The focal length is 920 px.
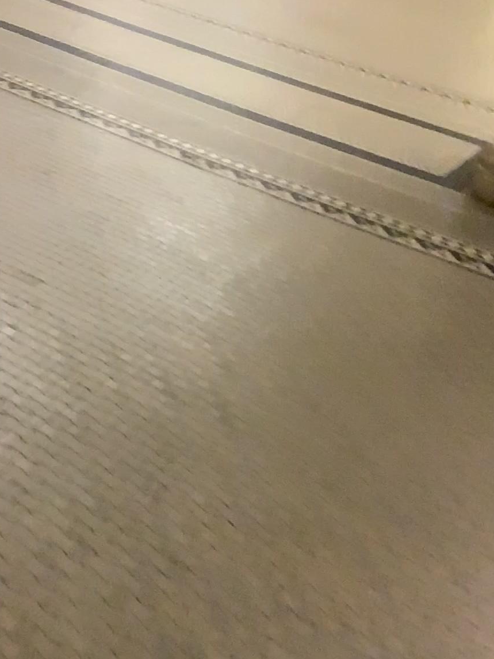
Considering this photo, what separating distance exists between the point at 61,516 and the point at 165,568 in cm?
22

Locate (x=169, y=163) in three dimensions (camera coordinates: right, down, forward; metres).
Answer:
(-0.28, -0.61, 3.35)

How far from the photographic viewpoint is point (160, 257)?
8.79ft

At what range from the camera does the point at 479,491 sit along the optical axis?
2.03 m

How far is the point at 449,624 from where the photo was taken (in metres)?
1.67

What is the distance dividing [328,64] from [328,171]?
163 cm

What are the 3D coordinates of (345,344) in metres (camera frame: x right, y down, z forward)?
(0.26, 0.04, 2.47)

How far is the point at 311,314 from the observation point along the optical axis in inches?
101

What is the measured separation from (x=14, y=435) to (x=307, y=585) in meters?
0.67

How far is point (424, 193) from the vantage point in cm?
359

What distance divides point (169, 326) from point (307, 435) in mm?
500

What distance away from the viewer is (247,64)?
472cm

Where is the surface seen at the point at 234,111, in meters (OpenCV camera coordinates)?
(-0.06, -0.95, 4.00)

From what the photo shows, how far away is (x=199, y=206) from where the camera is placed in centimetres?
306

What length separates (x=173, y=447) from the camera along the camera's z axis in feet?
6.37

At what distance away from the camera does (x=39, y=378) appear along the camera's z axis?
2.05 meters

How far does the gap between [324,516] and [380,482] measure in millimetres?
192
